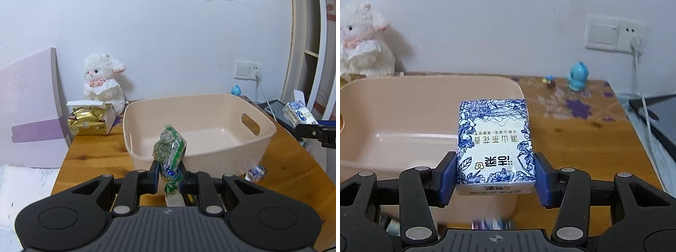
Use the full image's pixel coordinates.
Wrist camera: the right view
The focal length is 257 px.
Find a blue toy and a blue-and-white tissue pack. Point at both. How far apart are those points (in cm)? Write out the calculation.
Blue toy: pixel (578, 76), depth ≈ 57.9 cm
Blue-and-white tissue pack: pixel (494, 140), depth ≈ 13.8 cm
Offset in the image plane ≈ 20.5 cm
Depth offset = 57.9 - 13.8 = 44.1 cm
Distance = sqrt(offset in the image plane^2 + depth offset^2) = sqrt(20.5^2 + 44.1^2) = 48.6 cm
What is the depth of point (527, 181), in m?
0.124
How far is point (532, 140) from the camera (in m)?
0.442
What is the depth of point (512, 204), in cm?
27.6
